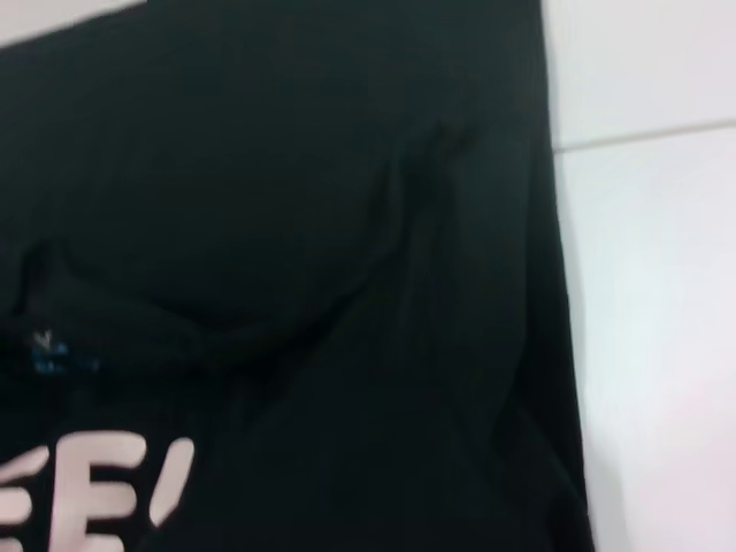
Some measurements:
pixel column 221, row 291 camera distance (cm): 33.5
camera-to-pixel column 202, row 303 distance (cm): 33.5
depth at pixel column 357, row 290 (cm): 31.0
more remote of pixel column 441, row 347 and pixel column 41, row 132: pixel column 41, row 132
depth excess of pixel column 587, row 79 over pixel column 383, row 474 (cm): 8.0
